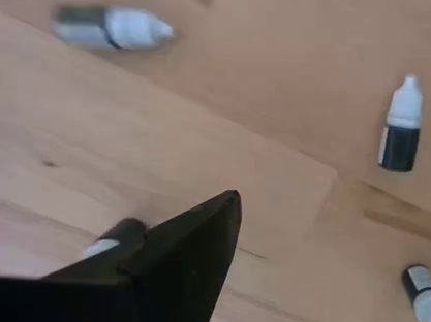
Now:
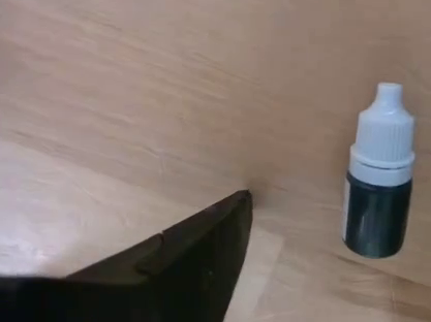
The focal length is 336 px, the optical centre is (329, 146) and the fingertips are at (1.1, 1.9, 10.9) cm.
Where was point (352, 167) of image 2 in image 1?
[388, 119]
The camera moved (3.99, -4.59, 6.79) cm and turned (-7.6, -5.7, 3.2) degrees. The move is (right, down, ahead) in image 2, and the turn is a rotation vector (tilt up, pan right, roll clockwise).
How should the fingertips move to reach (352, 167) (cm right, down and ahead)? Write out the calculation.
In image 1: (388, 119)
Lens distortion: small
Corrected for the turn = (388, 119) rotated by (7.6, 5.7, -3.2) degrees = (422, 68)
Shift in y = 68 - 167 = -99 px
Pixels from centre = 68 - 146 = -78 px
Depth = (focal length * move down - pixels from centre * move ahead) / shift = (336 * (-4.59) - (-78) * 6.79) / (-99) = (-1542.24 - (-529.62)) / (-99) = -1012.62 / (-99) = 10.2 cm
Right of the camera = (x - centre x) * depth / focal length = (352 - 329) * 10.2 / 336 = 0.7 cm
Down from the camera = (y - centre y) * depth / focal length = (167 - 146) * 10.2 / 336 = 0.6 cm
Offset = (right, down, depth) - fingertips = (0.7, 0.6, 10.2) - (1.1, 1.9, 10.9) = (-0.4, -1.3, -0.7) cm
If I closed now, would that point be between the fingertips? maybe
